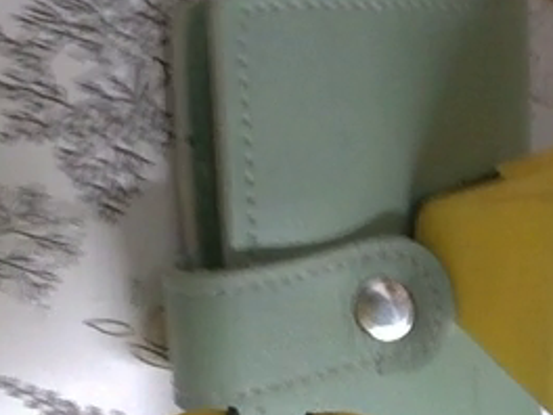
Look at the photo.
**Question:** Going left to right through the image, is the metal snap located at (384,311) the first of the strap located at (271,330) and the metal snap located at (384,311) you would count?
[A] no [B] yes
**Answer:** A

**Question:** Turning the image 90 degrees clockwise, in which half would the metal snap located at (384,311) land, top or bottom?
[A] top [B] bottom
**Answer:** B

